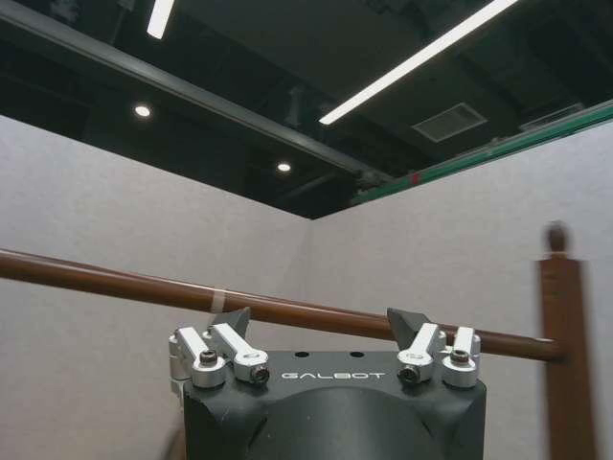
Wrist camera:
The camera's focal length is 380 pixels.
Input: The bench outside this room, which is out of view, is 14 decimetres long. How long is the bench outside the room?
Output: 14 decimetres.
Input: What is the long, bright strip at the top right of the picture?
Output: A ceiling light.
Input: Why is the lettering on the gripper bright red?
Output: It isn't red; it's white.
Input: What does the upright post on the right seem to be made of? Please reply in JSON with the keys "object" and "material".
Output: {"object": "upright post", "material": "wood"}
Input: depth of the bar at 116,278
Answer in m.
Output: Roughly 0.32 m.
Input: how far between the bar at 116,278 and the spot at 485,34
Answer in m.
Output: Roughly 3.41 m.
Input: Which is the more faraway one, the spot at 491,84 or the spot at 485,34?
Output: The spot at 491,84.
